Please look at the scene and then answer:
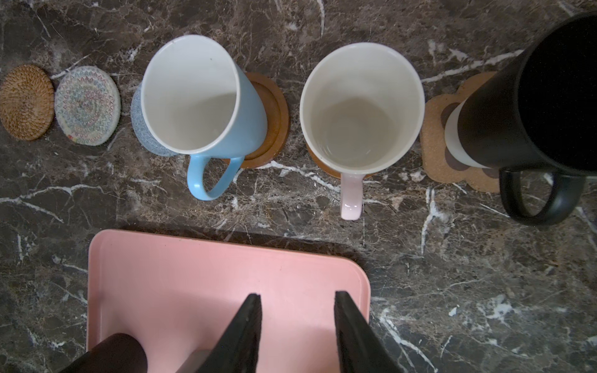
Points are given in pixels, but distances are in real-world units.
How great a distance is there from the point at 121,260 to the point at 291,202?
0.26 m

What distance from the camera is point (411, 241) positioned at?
240 mm

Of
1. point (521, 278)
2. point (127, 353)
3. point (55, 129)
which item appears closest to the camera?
point (521, 278)

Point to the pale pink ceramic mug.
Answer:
(361,109)

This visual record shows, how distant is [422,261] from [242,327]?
0.23m

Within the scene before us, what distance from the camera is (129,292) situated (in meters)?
0.30

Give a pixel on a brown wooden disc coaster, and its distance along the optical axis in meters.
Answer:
(274, 123), 0.252 meters

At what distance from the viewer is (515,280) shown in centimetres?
22.4

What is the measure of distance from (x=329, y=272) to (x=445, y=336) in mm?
143

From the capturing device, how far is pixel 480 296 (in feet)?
0.75

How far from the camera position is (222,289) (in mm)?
275

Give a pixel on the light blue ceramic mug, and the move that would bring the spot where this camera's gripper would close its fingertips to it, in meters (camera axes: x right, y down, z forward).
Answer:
[193,96], offset (-0.101, -0.131, 0.110)

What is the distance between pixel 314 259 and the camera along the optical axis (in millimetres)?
254

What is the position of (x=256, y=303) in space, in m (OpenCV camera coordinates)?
(-0.017, 0.045, 0.085)

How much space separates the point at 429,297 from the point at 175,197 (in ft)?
1.11

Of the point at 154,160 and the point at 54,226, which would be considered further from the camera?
the point at 54,226

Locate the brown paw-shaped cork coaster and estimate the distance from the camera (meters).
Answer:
(434, 162), 0.230 meters

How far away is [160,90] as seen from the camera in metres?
0.17

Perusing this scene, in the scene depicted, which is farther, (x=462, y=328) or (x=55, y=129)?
(x=55, y=129)

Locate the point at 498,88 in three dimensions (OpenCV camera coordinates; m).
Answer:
(0.136, -0.062, 0.142)

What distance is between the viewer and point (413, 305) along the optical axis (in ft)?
0.79
